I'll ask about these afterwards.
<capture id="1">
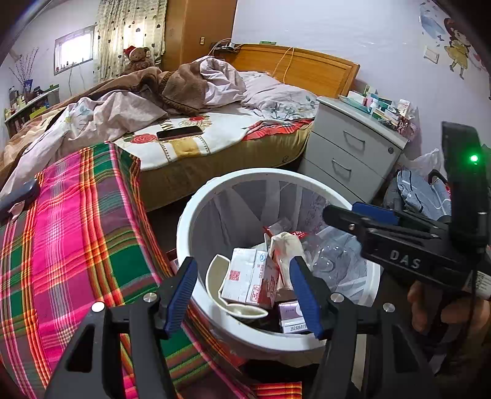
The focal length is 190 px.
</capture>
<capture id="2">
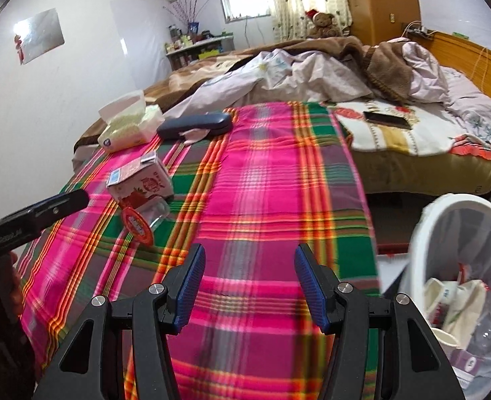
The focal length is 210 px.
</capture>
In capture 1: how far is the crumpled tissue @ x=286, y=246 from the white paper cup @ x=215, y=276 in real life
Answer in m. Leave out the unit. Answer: 0.111
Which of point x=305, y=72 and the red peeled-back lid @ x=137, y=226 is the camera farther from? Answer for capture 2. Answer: point x=305, y=72
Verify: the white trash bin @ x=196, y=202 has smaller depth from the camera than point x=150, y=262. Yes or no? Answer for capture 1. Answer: No
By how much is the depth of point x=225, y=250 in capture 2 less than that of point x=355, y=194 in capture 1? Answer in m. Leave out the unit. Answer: 0.501
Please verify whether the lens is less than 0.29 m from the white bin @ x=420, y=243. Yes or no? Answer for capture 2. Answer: Yes
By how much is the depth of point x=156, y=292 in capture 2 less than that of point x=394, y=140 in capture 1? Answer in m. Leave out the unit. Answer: 0.387
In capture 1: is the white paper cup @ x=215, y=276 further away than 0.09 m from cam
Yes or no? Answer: Yes
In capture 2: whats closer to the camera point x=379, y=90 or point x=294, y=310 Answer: point x=294, y=310
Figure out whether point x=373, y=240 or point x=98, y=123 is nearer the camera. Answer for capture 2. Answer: point x=373, y=240
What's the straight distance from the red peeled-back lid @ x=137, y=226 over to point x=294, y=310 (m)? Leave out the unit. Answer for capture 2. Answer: 0.156
